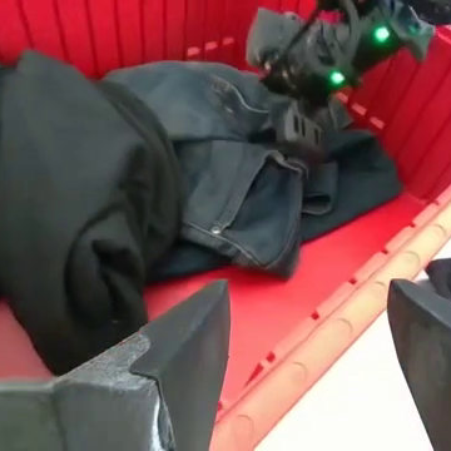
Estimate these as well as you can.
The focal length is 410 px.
What's the horizontal offset of the black garment @ x=55, y=214 from the tool tip in this view (centimetres)? Answer: 15.6cm to the left, roughly.
How far to go forward till I'm level with the black garment @ x=55, y=214 (centimetres)? Answer: 16.2cm or so.
